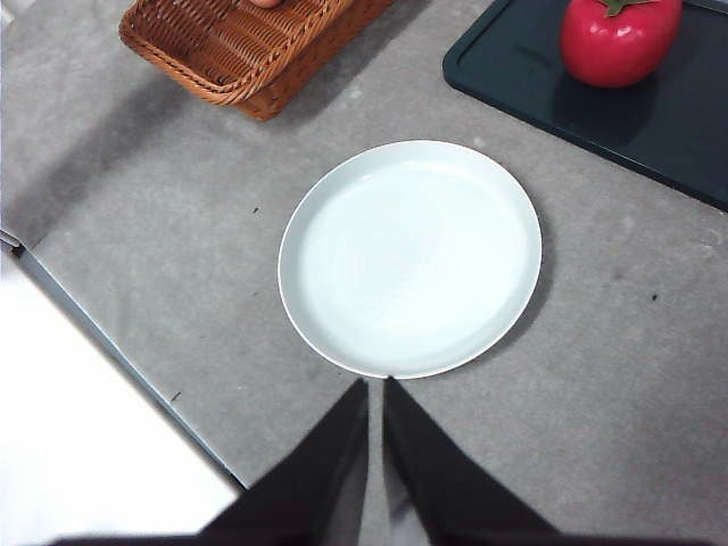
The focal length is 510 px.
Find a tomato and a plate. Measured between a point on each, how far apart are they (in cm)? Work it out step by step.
Tomato: at (620, 39), depth ≈ 34.0 cm
Plate: at (410, 256), depth ≈ 37.2 cm
Difference across the image ≈ 19.7 cm
Depth difference = 37.2 − 34.0 = 3.2 cm
Straight-line distance = √(difference across the image² + depth difference²) = √(19.7² + 3.2²) = 20.0 cm
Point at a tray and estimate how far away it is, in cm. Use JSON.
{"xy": [683, 126], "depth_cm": 36.2}
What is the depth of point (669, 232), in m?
0.338
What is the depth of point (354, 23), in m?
0.467
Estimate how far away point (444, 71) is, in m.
0.434
